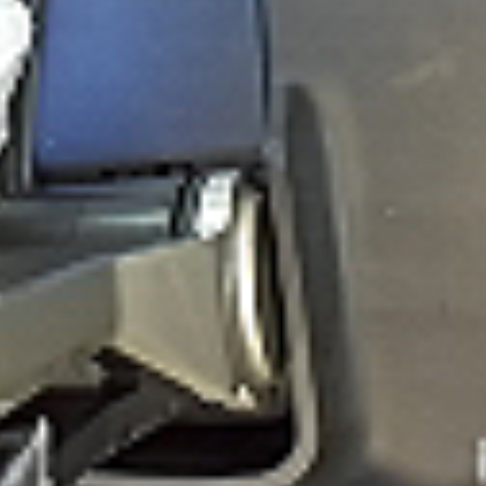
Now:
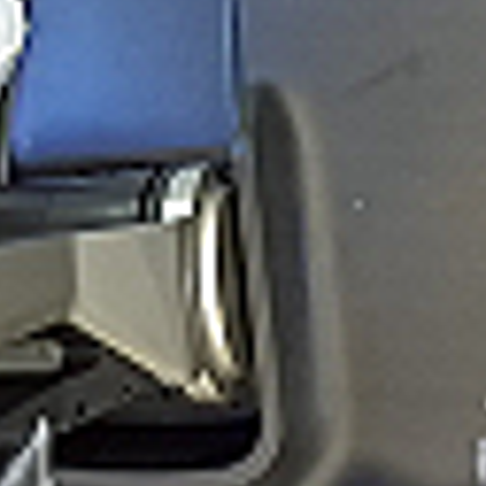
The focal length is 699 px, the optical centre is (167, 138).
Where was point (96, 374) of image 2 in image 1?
[138, 396]
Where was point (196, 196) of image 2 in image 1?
[229, 206]
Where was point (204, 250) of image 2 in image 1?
[240, 261]
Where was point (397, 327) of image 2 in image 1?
[433, 332]
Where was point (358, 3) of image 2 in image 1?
[389, 0]
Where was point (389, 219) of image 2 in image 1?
[424, 222]
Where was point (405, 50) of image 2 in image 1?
[438, 47]
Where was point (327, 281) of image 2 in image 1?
[361, 285]
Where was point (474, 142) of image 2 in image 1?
out of view
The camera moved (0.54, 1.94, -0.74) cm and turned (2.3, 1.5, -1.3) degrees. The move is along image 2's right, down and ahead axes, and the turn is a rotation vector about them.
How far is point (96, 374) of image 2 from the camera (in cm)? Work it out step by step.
Match in image 1: (138, 396)
Lens distortion: small
Corrected for the turn = (138, 396) rotated by (-2.3, -1.5, 1.3) degrees = (113, 428)
Parallax in y = 428 - 374 = 54 px
Pixels from centre = 428 - 138 = 290 px
Depth = (focal length * move down - pixels from centre * move ahead) / parallax = (699 * 1.94 - 290 * (-0.74)) / 54 = (1356.06 - (-214.6)) / 54 = 1570.66 / 54 = 29.1 cm
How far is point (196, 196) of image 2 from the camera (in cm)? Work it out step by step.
Match in image 1: (229, 206)
Lens distortion: small
Corrected for the turn = (229, 206) rotated by (-2.3, -1.5, 1.3) degrees = (209, 235)
Parallax in y = 235 - 196 = 39 px
Pixels from centre = 235 - 138 = 97 px
Depth = (focal length * move down - pixels from centre * move ahead) / parallax = (699 * 1.94 - 97 * (-0.74)) / 39 = (1356.06 - (-71.78)) / 39 = 1427.84 / 39 = 36.6 cm
